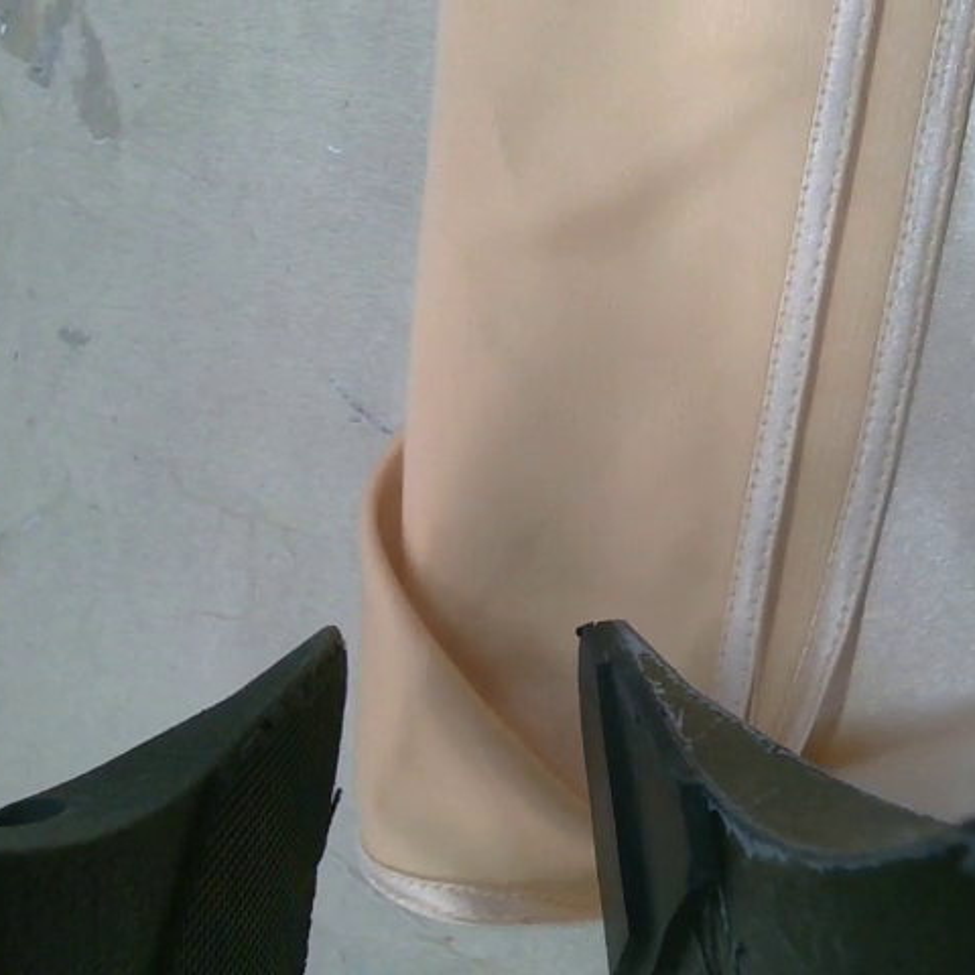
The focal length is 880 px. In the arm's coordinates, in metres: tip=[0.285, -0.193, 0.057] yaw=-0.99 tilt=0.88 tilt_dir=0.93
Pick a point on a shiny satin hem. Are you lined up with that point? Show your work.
Shiny satin hem: at (445, 902)
Where the gripper would land, going straight down: (556, 609)
Offset right in the picture ≈ -0.025 m
Offset up in the picture ≈ -0.067 m
Picture right, in the arm's axes = (cos(yaw), sin(yaw)) = (cos(-0.99), sin(-0.99)) = (0.549, -0.836)
Picture up, in the arm's axes = (-sin(yaw), cos(yaw)) = (0.836, 0.549)
Move = offset right · picture right + offset up · picture up = -0.025 · (0.549, -0.836) + (-0.067) · (0.836, 0.549) = (-0.070, -0.016) m
Target = tip + move = (0.285, -0.193) + (-0.070, -0.016) = (0.215, -0.209) m
Length of the move = √((-0.070)² + (-0.016)²) = 0.072 m
Lined up (within 0.02 m)? 0.072 ≥ 0.02, so no
